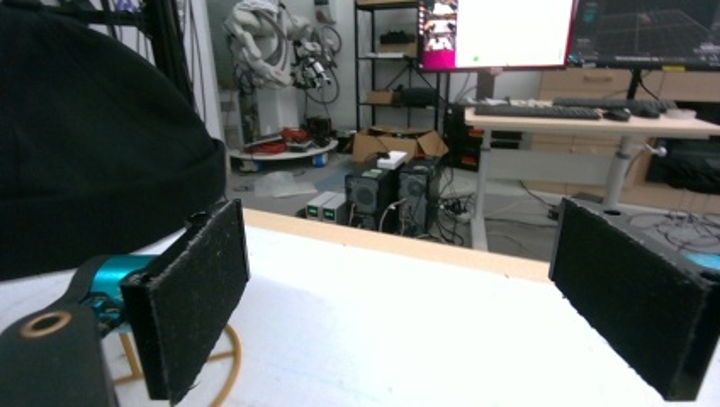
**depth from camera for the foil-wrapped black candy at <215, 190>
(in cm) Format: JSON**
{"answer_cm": null}

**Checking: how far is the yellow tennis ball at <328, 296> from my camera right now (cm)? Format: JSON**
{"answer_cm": null}

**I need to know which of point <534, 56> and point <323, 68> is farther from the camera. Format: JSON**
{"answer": "point <323, 68>"}

